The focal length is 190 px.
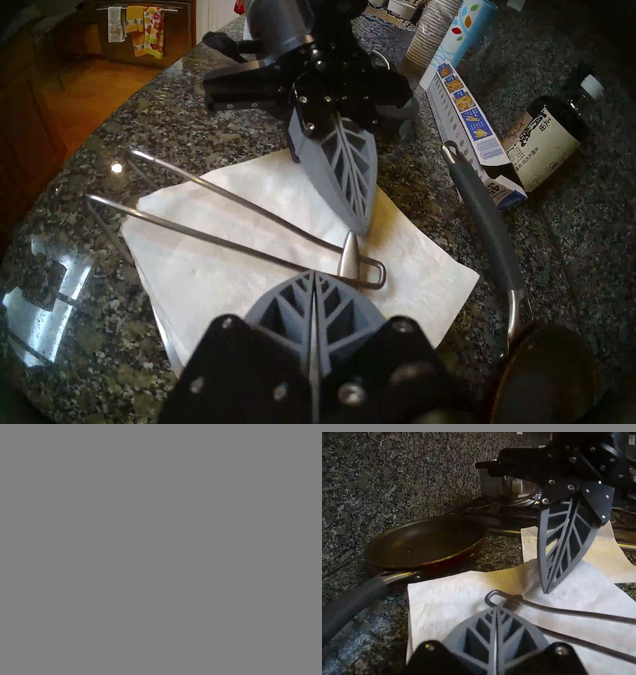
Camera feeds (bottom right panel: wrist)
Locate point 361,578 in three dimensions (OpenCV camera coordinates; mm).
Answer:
(-195, 41, 304)

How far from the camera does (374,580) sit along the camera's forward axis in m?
0.197

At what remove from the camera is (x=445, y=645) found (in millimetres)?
82

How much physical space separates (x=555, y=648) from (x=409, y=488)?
471 millimetres

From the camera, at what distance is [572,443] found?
0.131 meters

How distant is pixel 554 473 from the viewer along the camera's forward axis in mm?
142

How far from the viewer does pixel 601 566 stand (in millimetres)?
250

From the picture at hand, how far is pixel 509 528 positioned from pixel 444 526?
136mm

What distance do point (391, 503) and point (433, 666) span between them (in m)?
0.421

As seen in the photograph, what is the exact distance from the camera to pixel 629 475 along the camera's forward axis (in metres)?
0.126

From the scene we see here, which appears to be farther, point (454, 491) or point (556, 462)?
point (454, 491)

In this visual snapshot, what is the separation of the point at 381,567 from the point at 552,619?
217 millimetres

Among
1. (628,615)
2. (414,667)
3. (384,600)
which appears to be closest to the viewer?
(414,667)

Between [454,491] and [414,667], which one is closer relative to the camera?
[414,667]

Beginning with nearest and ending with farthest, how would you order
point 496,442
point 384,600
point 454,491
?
point 384,600 < point 454,491 < point 496,442

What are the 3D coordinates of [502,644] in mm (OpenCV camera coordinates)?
(10, 41, 82)

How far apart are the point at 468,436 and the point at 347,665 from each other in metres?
0.667

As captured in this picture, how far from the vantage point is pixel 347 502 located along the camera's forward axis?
0.337 m

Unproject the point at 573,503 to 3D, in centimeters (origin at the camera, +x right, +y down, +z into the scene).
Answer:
(7.1, -3.8, 13.5)

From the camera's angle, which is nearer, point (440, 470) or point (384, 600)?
point (384, 600)

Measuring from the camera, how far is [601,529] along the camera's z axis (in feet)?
0.996

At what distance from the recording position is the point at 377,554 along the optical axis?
301 mm

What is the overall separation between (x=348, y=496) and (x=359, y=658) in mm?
295
